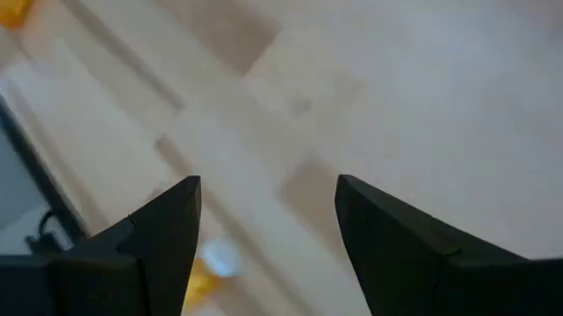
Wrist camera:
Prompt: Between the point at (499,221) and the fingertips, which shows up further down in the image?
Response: The point at (499,221) is further down in the image.

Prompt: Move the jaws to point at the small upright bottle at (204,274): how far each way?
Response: The move is 3.5 centimeters left and 12.0 centimeters down.

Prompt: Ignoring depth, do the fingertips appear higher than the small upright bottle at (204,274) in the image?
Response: Yes.

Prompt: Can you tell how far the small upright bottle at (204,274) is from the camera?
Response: I'd estimate 23.3 centimeters.

